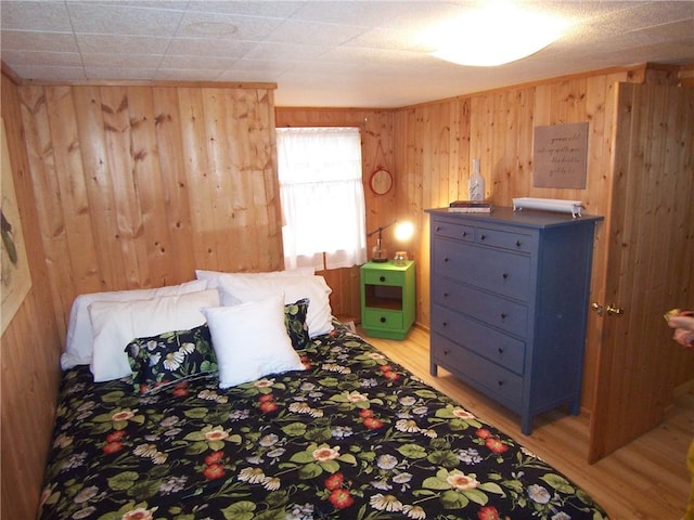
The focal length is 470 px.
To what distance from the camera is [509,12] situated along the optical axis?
1.48m

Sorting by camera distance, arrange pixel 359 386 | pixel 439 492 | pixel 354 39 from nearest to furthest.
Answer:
1. pixel 439 492
2. pixel 354 39
3. pixel 359 386

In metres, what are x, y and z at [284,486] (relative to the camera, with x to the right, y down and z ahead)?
(-0.20, 0.73, 1.51)

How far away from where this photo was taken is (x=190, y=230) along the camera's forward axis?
2.90 metres

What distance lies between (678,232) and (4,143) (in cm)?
331

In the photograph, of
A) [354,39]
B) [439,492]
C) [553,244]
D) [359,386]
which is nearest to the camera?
[439,492]

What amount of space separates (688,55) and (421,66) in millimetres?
1321

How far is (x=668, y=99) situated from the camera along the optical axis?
7.64 feet

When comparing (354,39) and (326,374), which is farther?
(326,374)

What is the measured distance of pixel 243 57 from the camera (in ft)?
6.89

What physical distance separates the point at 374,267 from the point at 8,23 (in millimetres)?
3249

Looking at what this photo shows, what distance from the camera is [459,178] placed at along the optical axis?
3.81 metres

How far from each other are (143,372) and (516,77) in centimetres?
263

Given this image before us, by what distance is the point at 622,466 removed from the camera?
2.52m

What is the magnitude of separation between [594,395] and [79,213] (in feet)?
9.68

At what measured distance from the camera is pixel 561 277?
273 centimetres

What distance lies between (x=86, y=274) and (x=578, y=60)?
288 cm

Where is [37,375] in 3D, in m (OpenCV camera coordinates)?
(-1.29, 0.48, 1.95)

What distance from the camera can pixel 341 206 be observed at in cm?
436

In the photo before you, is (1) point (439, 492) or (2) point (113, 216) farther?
(2) point (113, 216)

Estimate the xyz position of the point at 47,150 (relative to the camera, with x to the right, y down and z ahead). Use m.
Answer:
(-1.63, -0.60, 2.54)

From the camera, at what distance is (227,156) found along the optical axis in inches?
115

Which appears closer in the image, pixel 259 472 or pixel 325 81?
pixel 259 472
